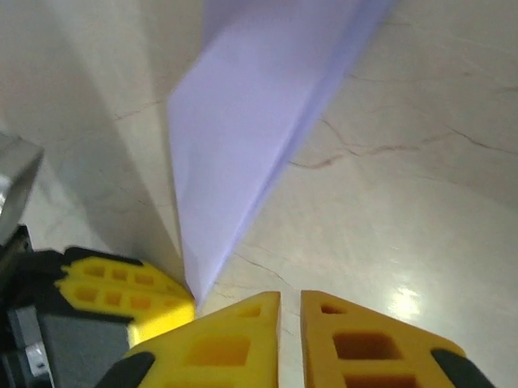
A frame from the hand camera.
- How far forward must the end effector still travel before its fingertips draw even with the pale lavender paper plane? Report lengths in mm.
- 81 millimeters.
- pointing at the pale lavender paper plane: required horizontal and vertical move
Report lengths in mm.
- Right by 2 millimeters, up by 64 millimeters.
